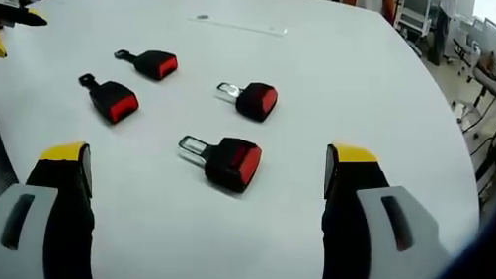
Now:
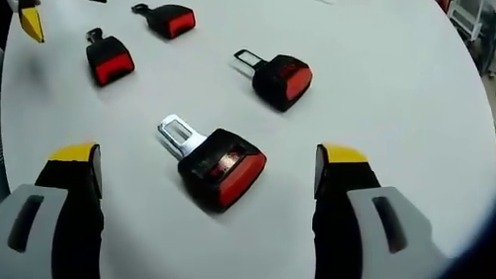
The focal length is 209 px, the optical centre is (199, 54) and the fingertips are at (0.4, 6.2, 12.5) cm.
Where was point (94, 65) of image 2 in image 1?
[106, 107]
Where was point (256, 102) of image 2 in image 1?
[240, 118]
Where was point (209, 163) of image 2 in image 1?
[228, 159]
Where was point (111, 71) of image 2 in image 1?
[121, 111]
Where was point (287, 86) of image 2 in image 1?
[262, 103]
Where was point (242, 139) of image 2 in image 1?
[243, 141]
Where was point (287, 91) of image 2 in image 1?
[263, 106]
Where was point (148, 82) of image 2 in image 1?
[154, 116]
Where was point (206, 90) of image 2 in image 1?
[202, 115]
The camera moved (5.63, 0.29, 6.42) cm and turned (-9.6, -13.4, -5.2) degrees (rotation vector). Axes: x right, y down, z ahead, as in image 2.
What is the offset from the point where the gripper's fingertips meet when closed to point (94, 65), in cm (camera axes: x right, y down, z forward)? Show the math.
Match in image 1: (106, 107)
Lens distortion: significant, but it mostly cancels in the depth
Corrected for the turn = (106, 107) rotated by (9.6, 13.4, 5.2) degrees = (159, 63)
Disparity in x = 159 - 94 = 65 px
Pixels from centre = 159 - 199 = -40 px
Depth = (focal length * move right - pixels from centre * move ahead) / disparity = (209 * 5.63 - (-40) * 6.42) / 65 = (1176.67 - (-256.8)) / 65 = 1433.47 / 65 = 22.1 cm
Right of the camera: about -12.2 cm
Down from the camera: about 1.3 cm
From the fingertips = (right, down, depth) - fingertips = (-12.2, 1.3, 22.1) - (0.4, 6.2, 12.5) = (-12.6, -4.9, 9.6) cm
Is that point where the fingertips would close? no
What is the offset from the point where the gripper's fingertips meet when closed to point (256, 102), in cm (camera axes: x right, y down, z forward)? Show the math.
Match in image 1: (240, 118)
Lens distortion: small
Corrected for the turn = (240, 118) rotated by (9.6, 13.4, 5.2) degrees = (287, 90)
Disparity in x = 287 - 256 = 31 px
Pixels from centre = 287 - 199 = 88 px
Depth = (focal length * move right - pixels from centre * move ahead) / disparity = (209 * 5.63 - 88 * 6.42) / 31 = (1176.67 - 564.96) / 31 = 611.71 / 31 = 19.7 cm
Right of the camera: about 5.6 cm
Down from the camera: about 4.8 cm
From the fingertips = (right, down, depth) - fingertips = (5.6, 4.8, 19.7) - (0.4, 6.2, 12.5) = (5.2, -1.4, 7.2) cm
Is that point where the fingertips would close? no
